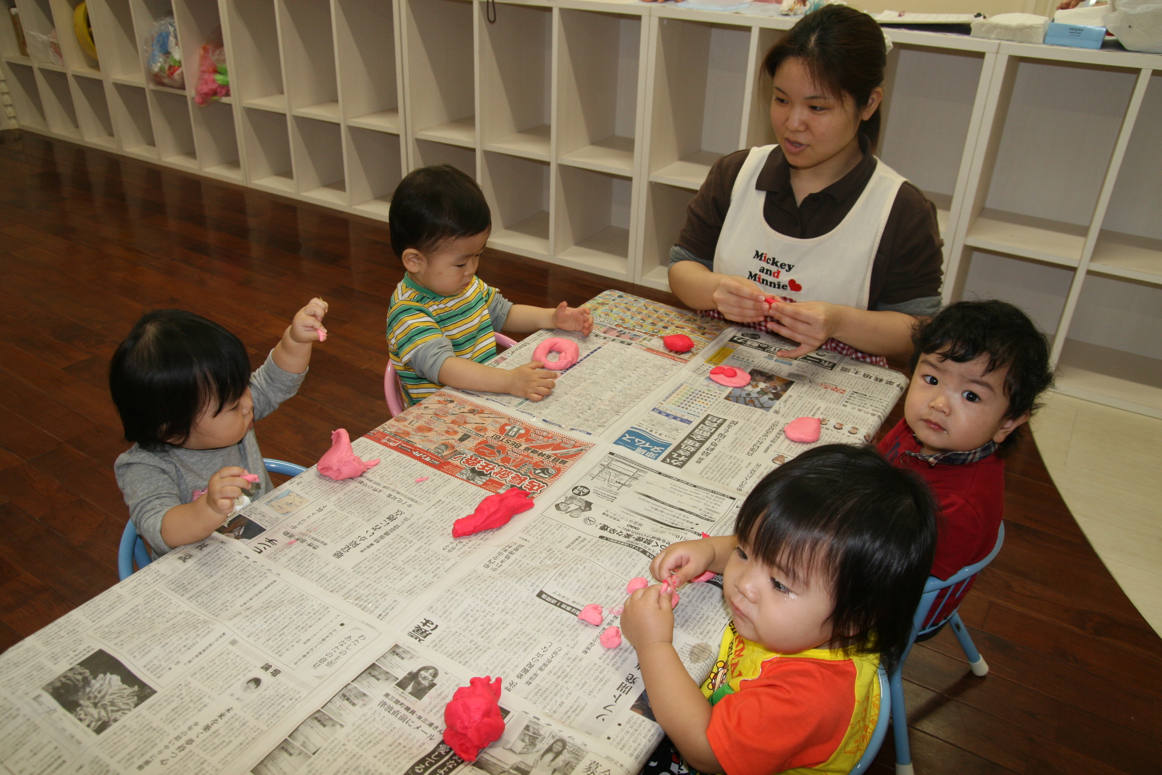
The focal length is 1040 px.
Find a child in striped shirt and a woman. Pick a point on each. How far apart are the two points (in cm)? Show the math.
Child in striped shirt: at (457, 294), depth ≈ 185.8 cm
Woman: at (816, 207), depth ≈ 179.4 cm
Offset across the image ≈ 64.2 cm
Depth offset = 185.8 - 179.4 = 6.4 cm
Distance = √(offset across the image² + depth offset²) = √(64.2² + 6.4²) = 64.5 cm
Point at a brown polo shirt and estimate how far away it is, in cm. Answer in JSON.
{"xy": [822, 216], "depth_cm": 179.3}
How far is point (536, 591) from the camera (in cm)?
124.1
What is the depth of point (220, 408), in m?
1.39
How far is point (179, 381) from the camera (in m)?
1.35
